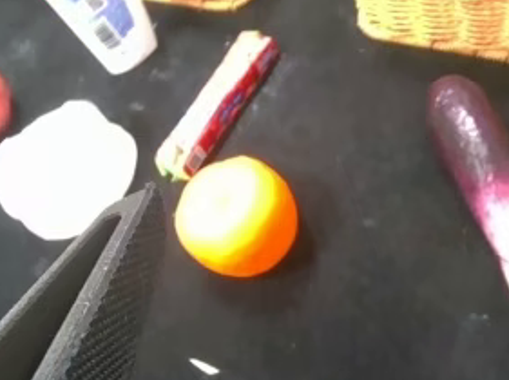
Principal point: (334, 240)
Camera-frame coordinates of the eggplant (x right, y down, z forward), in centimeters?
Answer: 7.8, -6.0, 34.1
